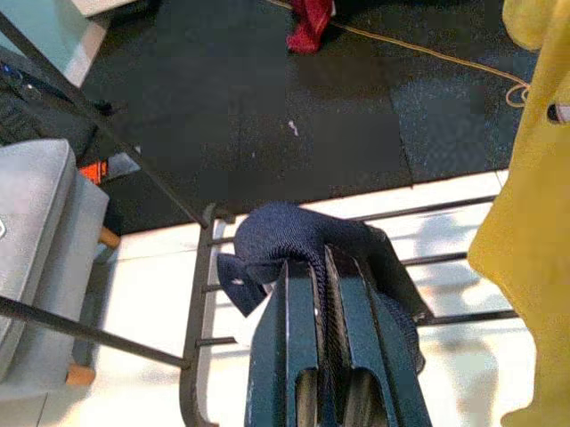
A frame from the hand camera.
<question>Depth reading at point (420, 152)? A rough figure will do.</question>
<answer>36 inches</answer>
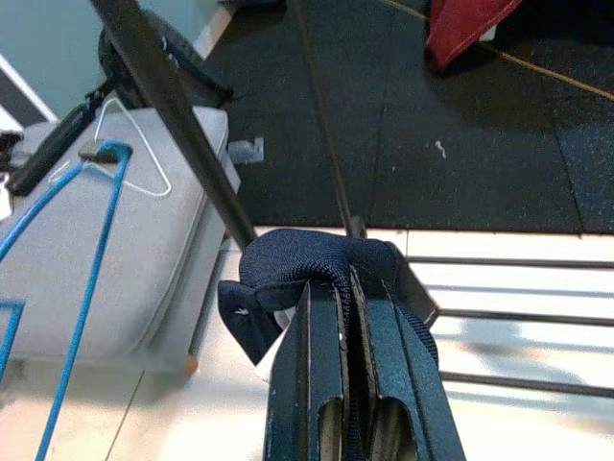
<question>Depth reading at point (540, 417)? A rough figure will do.</question>
<answer>27 inches</answer>
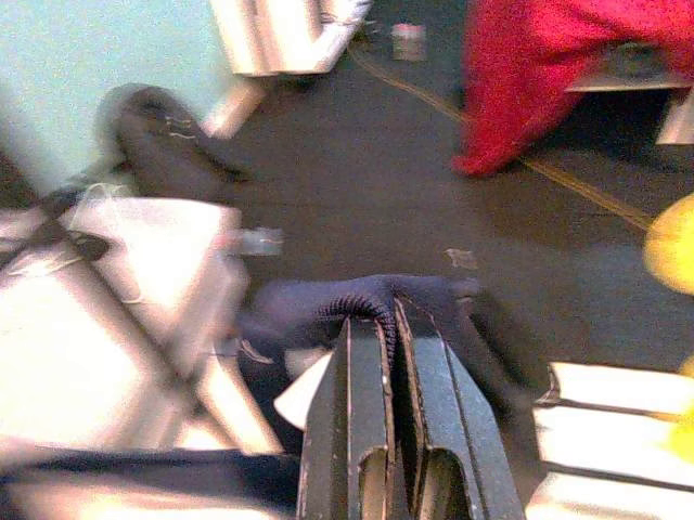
<question>Depth reading at point (342, 301)? A rough figure will do.</question>
<answer>4 inches</answer>
